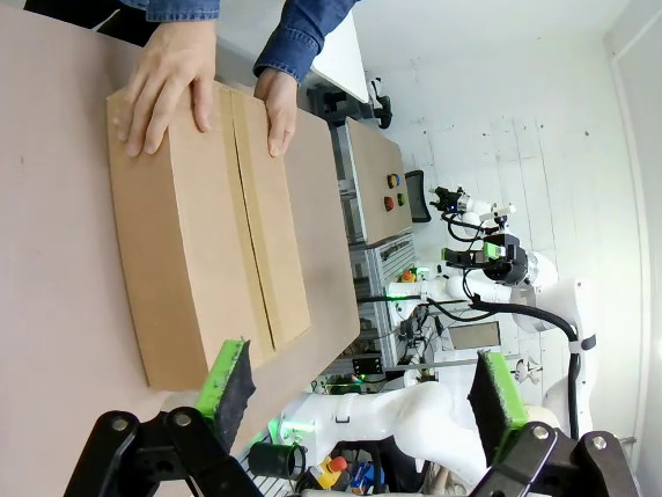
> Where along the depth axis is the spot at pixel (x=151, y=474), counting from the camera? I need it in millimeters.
98 millimeters, roughly.
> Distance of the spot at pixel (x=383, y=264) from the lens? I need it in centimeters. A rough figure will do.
Close to 198 centimeters.
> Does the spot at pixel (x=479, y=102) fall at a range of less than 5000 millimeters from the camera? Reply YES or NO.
YES.
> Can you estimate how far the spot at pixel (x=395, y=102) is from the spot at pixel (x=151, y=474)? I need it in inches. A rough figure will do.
That's roughly 135 inches.
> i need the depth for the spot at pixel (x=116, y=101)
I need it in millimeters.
About 430 millimeters.
